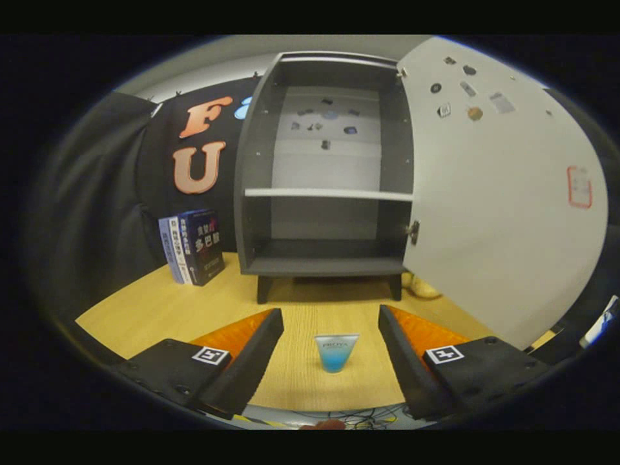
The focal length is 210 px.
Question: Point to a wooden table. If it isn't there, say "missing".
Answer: <173, 303>

